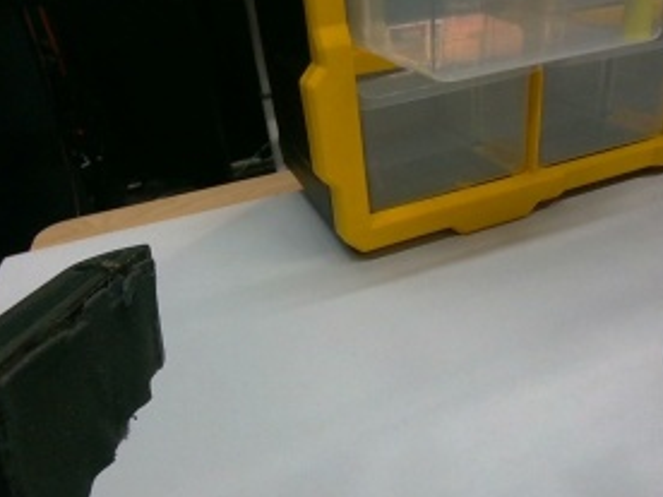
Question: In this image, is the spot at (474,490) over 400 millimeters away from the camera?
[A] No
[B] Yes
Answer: [A] No

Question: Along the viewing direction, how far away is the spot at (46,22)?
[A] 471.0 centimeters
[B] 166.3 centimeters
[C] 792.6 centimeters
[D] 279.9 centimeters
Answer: [B] 166.3 centimeters

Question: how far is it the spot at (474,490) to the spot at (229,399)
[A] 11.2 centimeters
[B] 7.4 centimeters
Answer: [A] 11.2 centimeters

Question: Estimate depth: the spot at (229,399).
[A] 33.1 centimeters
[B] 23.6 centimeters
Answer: [B] 23.6 centimeters

